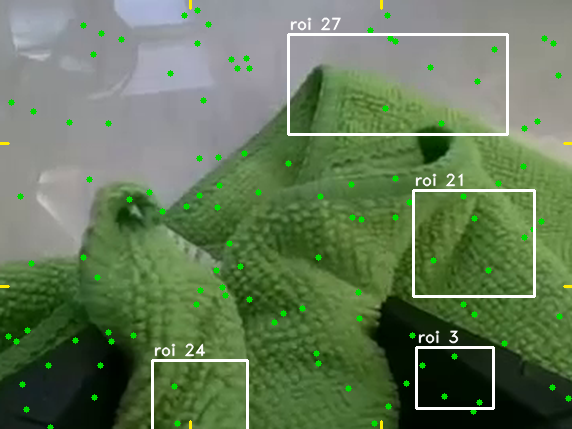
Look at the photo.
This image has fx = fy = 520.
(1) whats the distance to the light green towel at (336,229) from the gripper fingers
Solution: approx 27 mm
